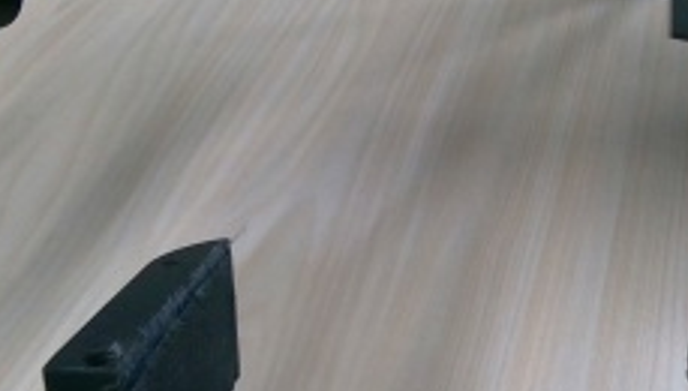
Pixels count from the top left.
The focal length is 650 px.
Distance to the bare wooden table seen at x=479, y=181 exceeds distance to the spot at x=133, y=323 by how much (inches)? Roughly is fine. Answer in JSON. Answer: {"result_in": 9}
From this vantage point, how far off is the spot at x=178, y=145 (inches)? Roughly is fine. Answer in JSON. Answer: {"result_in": 13}
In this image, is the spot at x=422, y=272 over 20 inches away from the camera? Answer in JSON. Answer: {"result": false}
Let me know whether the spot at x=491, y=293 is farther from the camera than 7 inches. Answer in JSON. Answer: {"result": true}
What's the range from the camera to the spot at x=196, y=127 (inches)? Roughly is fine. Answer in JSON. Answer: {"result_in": 13}
